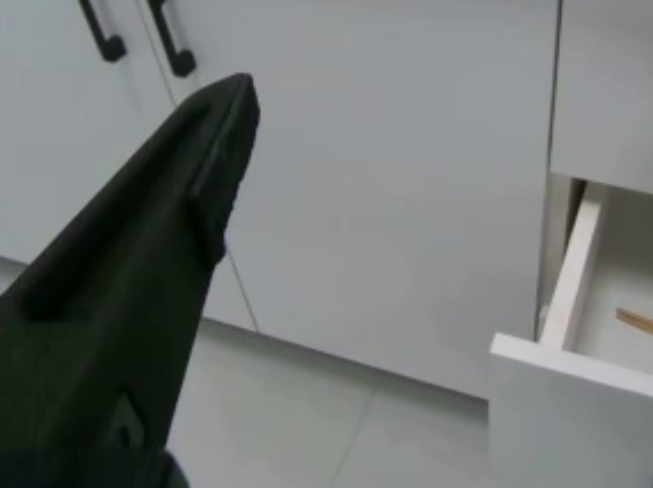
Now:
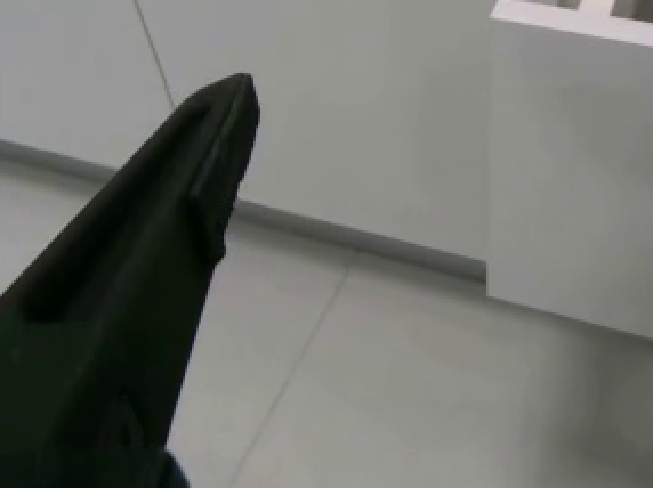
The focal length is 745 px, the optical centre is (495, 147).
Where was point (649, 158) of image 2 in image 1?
[594, 431]
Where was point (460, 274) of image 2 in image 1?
[463, 394]
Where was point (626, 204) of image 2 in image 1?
[581, 450]
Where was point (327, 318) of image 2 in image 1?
[356, 433]
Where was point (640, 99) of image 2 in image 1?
[586, 405]
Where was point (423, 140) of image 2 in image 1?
[436, 318]
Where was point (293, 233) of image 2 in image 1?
[326, 356]
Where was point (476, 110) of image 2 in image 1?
[477, 304]
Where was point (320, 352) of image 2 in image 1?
[352, 463]
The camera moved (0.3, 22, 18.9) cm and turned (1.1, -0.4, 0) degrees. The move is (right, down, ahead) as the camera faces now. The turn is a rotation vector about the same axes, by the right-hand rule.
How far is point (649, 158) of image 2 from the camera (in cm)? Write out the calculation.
Match in image 1: (594, 431)
Lens distortion: small
Corrected for the turn = (594, 431) rotated by (-1.1, 0.4, 0) degrees = (600, 448)
Parallax in y = 448 - 158 = 290 px
Pixels from centre = 448 - 147 = 301 px
Depth = (focal length · move down - pixels from centre · move ahead) / parallax = (745 · 22 - 301 · 18.9) / 290 = (16390 - 5688.9) / 290 = 10701.1 / 290 = 36.9 cm
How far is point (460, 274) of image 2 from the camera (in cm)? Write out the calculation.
Match in image 1: (463, 394)
Lens distortion: small
Corrected for the turn = (463, 394) rotated by (-1.1, 0.4, 0) degrees = (468, 410)
Parallax in y = 410 - 274 = 136 px
Pixels from centre = 410 - 147 = 263 px
Depth = (focal length · move down - pixels from centre · move ahead) / parallax = (745 · 22 - 263 · 18.9) / 136 = (16390 - 4970.7) / 136 = 11419.3 / 136 = 84.0 cm
